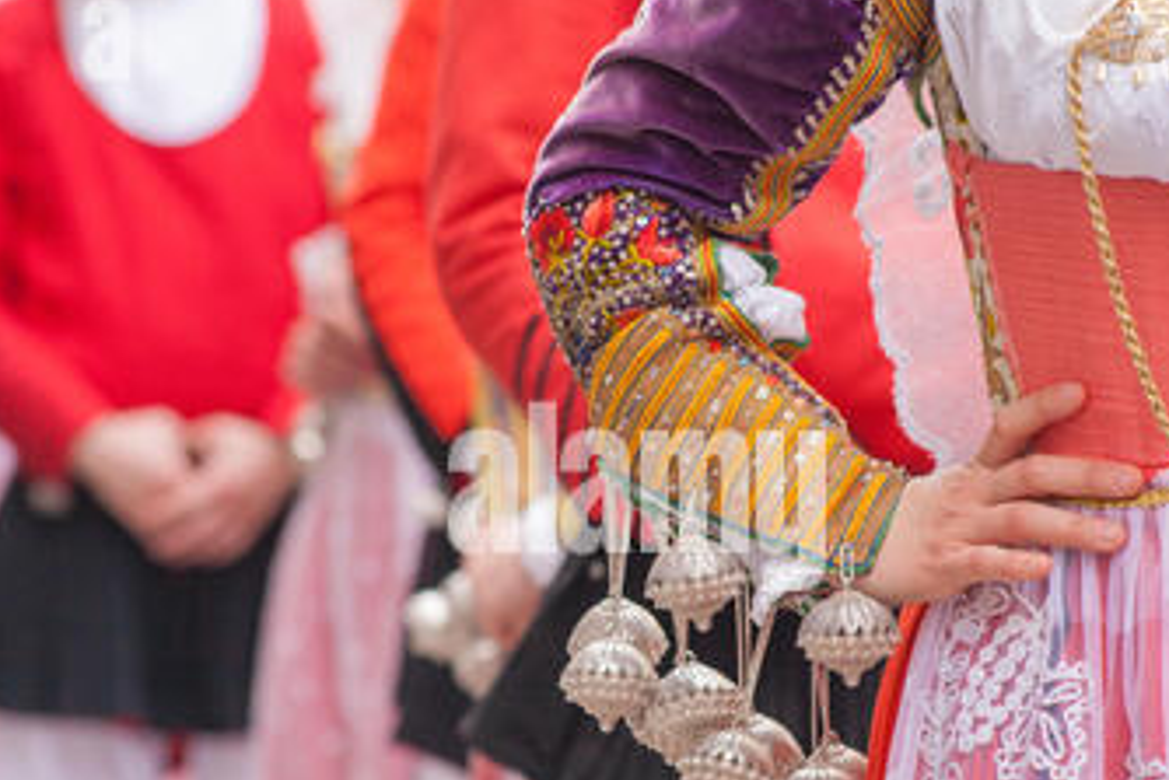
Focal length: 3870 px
1. Width of the silver bell pendant at (x=614, y=645) greater than 0.1 meters?
Options: No | Yes
No
2. Would you mind estimating how wide the hanging silver ornament at (x=848, y=631) is?
0.05 meters
3. Edge to edge, how wide is the gold embroidered cuff?
Options: 0.18 meters | 0.09 meters
0.09 meters
4. Roughly how long would you say the silver bell pendant at (x=614, y=645) is?
Options: 0.04 meters | 0.02 meters | 0.07 meters | 0.13 meters
0.13 meters
5. Actual length of the gold embroidered cuff, please.
Options: 0.09 meters | 0.18 meters
0.18 meters
6. Quick check: how far is the black skirt at (x=635, y=771) from the gold embroidered cuff at (x=736, y=445)?
Options: 0.27 meters | 0.18 meters | 0.59 meters | 0.40 meters
0.59 meters
